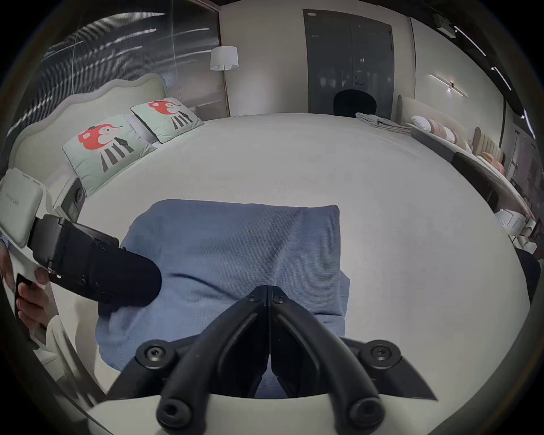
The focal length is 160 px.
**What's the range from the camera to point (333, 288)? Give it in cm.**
11 centimetres.

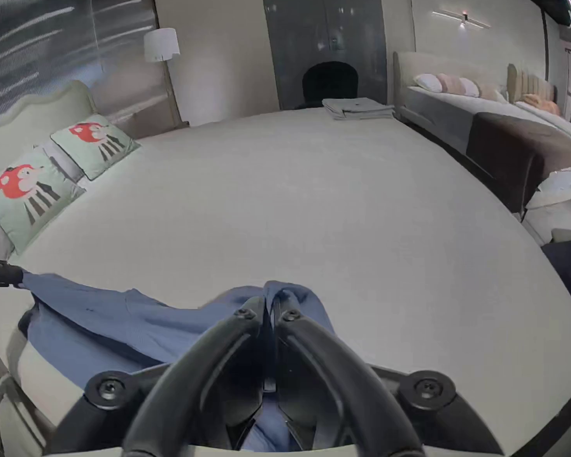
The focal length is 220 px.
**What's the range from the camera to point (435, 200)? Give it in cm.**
40 centimetres.

